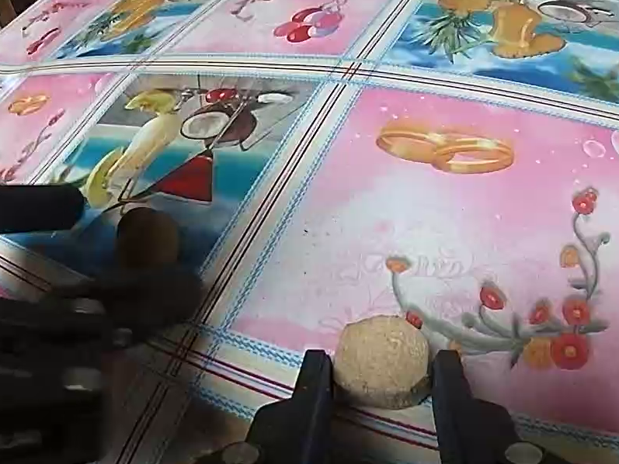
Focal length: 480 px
[request] Would the beige chunk at (380,354) make it through a 0.04 m-wide passage?
[reply] yes
